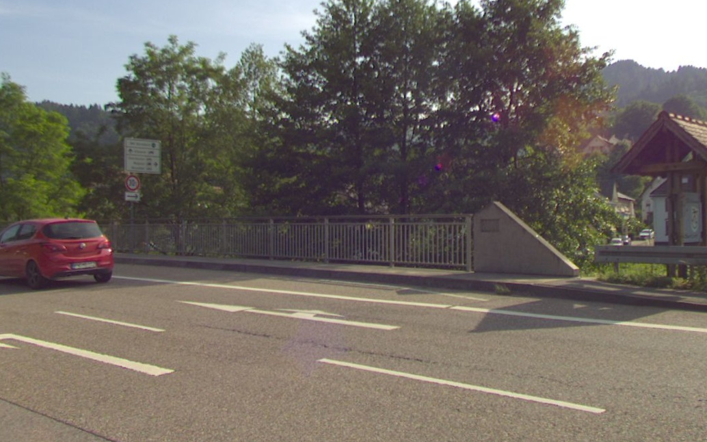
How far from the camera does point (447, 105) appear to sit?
96.5 feet

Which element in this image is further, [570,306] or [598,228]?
[598,228]

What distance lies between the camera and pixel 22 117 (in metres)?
42.0

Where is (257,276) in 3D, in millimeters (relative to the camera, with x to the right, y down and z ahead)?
(-2356, 1313, 16895)

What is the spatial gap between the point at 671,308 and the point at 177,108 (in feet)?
86.7

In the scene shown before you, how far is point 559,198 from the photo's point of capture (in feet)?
75.2

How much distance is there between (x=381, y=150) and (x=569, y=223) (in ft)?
27.9

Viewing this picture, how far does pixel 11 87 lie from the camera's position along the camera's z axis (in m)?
42.6

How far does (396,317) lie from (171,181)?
2808 cm

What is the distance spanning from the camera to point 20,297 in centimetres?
1335

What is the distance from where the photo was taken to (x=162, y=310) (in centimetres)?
1102

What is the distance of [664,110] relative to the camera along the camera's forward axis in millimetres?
11747

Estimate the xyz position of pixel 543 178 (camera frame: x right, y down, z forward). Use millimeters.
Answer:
(6193, -1319, 22018)

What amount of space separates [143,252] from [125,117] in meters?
20.7

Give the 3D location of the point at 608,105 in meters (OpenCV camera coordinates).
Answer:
(9.53, -4.19, 25.24)

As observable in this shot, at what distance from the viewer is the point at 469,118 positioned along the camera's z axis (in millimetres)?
25380

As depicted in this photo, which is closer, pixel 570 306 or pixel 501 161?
pixel 570 306

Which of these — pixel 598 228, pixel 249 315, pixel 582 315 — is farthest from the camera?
pixel 598 228

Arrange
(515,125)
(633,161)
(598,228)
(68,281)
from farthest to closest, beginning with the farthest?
1. (515,125)
2. (598,228)
3. (68,281)
4. (633,161)

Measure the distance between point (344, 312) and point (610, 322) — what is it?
12.2 ft

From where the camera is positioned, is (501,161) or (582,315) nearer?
(582,315)

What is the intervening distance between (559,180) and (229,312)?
14.0 m

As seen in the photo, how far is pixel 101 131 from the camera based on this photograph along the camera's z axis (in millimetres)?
34676
